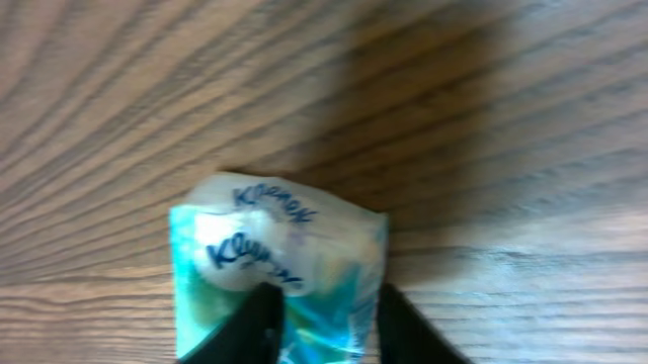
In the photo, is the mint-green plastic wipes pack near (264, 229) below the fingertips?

no

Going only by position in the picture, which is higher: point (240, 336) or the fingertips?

the fingertips

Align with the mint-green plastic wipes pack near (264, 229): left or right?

left

